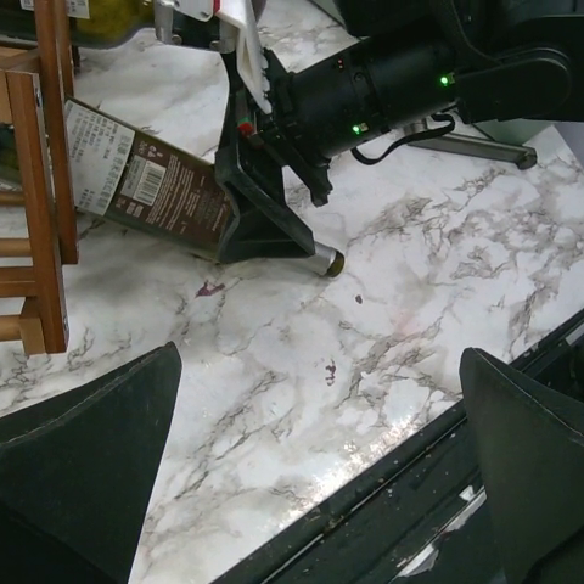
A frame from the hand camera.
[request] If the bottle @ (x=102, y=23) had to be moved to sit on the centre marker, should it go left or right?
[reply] Right
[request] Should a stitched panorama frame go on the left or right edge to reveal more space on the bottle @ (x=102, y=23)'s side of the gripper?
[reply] Left
